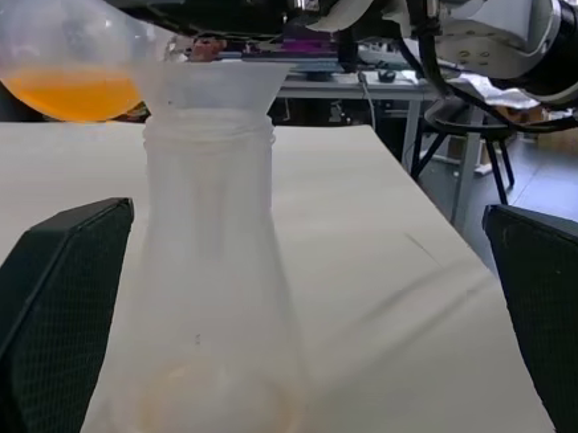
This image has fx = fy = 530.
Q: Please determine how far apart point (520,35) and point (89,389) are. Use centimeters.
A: About 28.8 centimeters
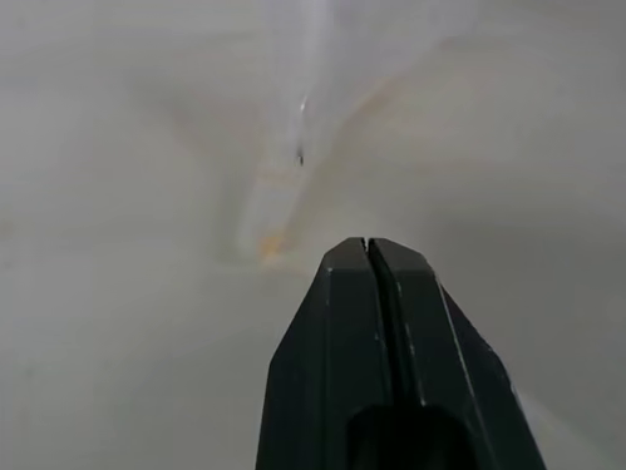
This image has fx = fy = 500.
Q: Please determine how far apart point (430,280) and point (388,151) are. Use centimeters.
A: About 7.4 centimeters
